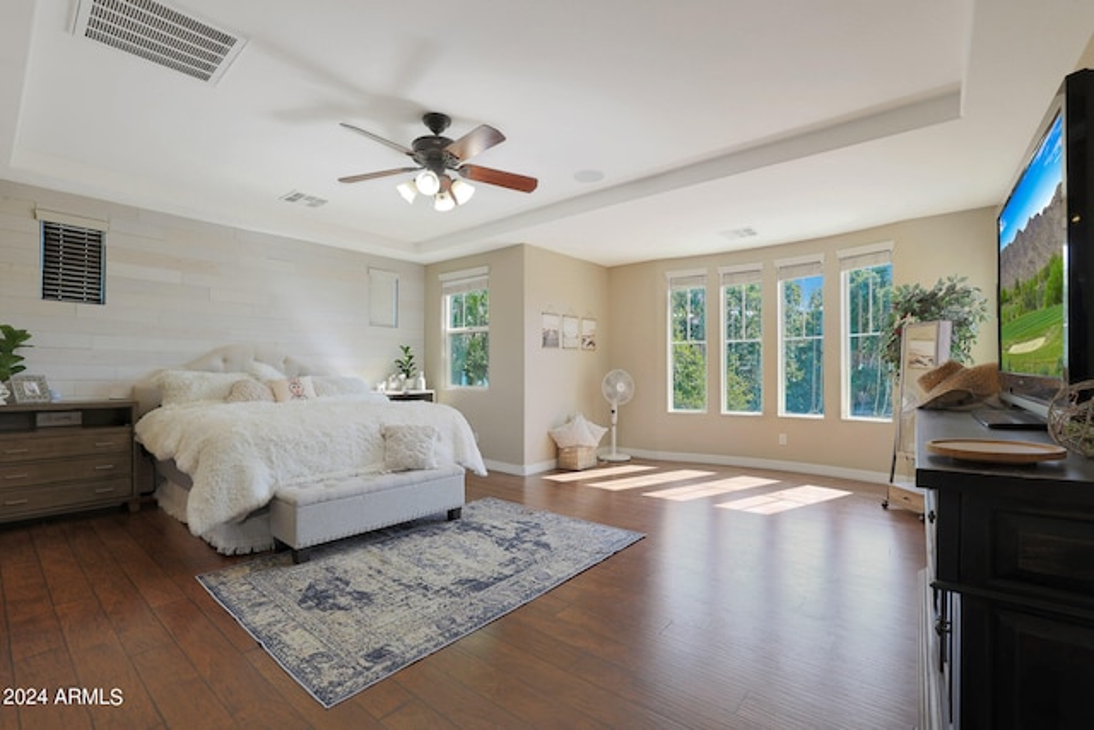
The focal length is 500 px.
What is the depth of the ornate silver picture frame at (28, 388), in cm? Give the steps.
Edges: (10, 388), (49, 389)
Real size ≈ 28.9 cm
Apparent size = √((49 − 10)² + (389 − 388)²) = 39 px
Depth = focal length × real size / apparent size = 500 × 28.9 / 39 = 370.5 cm
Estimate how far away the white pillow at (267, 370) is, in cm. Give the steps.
Edges: (244, 361), (286, 378)
Real size ≈ 42.6 cm
Apparent size = √((286 − 244)² + (378 − 361)²) = 45 px
Depth = focal length × real size / apparent size = 500 × 42.6 / 45 = 473.3 cm
